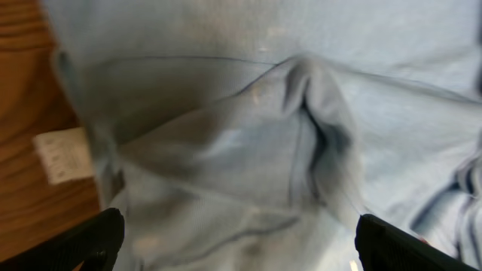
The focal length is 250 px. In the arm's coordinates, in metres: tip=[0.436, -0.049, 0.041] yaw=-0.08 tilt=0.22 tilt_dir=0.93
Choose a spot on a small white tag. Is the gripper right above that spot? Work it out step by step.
Small white tag: pixel (61, 145)
Going straight down, the gripper lands at: (235, 198)
Gap right in the picture ≈ -0.087 m
Gap up in the picture ≈ 0.019 m
Picture right, in the arm's axes = (cos(yaw), sin(yaw)) = (cos(-0.08), sin(-0.08)) = (0.997, -0.080)
Picture up, in the arm's axes = (-sin(yaw), cos(yaw)) = (0.080, 0.997)
Move = gap right × picture right + gap up × picture up = -0.087 × (0.997, -0.080) + 0.019 × (0.080, 0.997) = (-0.085, 0.026) m
Goal = tip + move = (0.436, -0.049) + (-0.085, 0.026) = (0.351, -0.023) m
Length of the move = √((-0.085)² + 0.026²) = 0.089 m
Lined up (within 0.02 m)? 0.089 ≥ 0.02, so no
